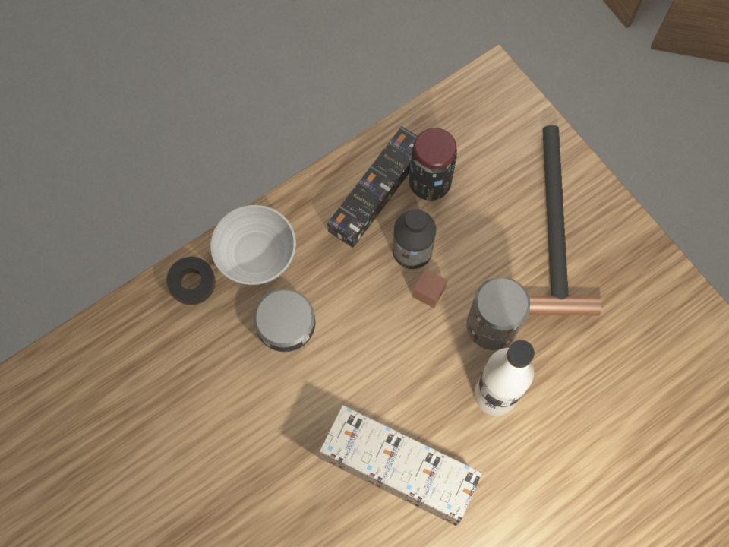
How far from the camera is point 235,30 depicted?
8.159 feet

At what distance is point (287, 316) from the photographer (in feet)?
4.375

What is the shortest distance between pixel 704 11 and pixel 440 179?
4.132 feet

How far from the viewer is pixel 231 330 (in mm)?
1363

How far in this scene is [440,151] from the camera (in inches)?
52.09

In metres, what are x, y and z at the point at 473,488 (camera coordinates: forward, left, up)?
(1.221, -0.139, -0.273)

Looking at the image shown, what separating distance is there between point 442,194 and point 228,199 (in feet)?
3.349

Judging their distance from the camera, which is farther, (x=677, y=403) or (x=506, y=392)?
(x=677, y=403)

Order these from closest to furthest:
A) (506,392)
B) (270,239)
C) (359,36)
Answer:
1. (506,392)
2. (270,239)
3. (359,36)

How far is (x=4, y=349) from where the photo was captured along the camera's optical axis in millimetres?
2204

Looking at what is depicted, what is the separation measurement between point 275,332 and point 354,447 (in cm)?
20.0

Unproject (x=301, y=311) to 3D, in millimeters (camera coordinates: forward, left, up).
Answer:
(1336, 88, -52)

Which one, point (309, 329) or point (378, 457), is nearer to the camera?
point (378, 457)

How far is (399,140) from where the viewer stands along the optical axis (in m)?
1.423

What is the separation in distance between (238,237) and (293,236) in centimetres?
9.0

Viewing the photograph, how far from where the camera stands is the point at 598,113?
2.406 m

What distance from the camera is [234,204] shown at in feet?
7.624
